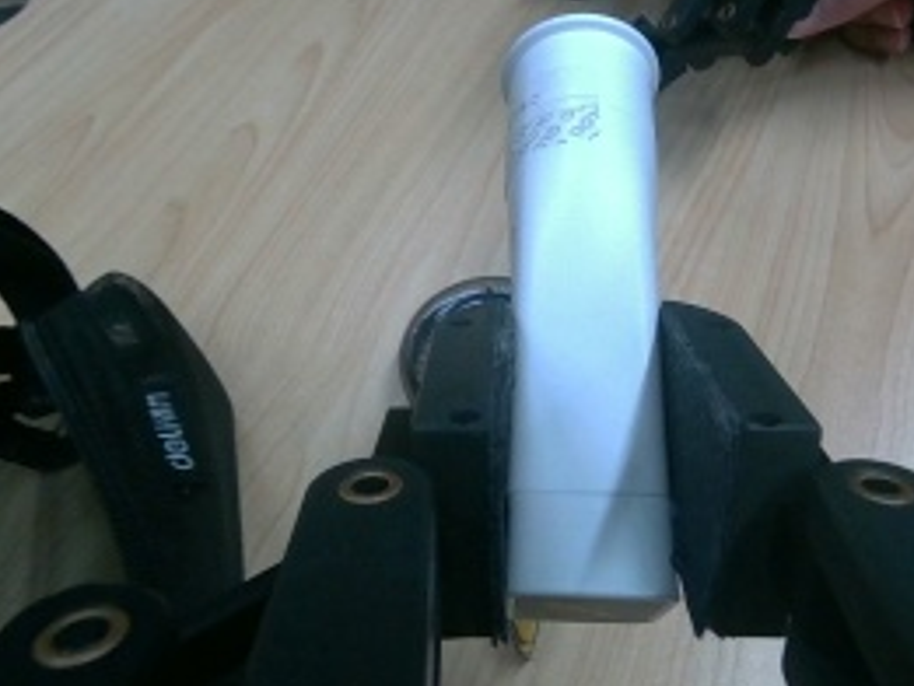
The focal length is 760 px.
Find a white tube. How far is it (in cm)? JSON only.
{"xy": [579, 75], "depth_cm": 13.4}
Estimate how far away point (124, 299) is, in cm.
16.8
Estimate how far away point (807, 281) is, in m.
0.233
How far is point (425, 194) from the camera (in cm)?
26.0
